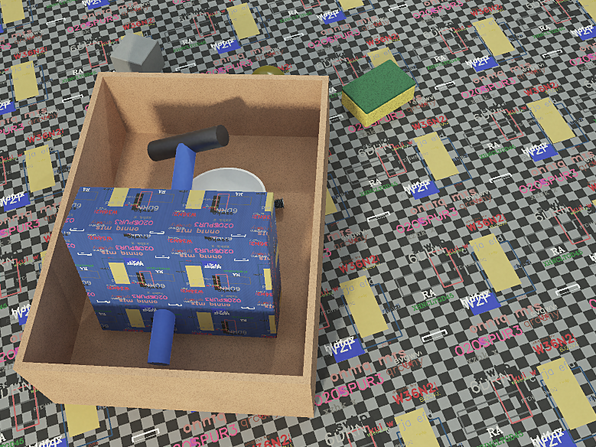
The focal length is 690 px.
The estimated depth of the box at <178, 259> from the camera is 71.3 cm.
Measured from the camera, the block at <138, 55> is 100.2 cm away.
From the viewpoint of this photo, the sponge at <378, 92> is 96.5 cm away.
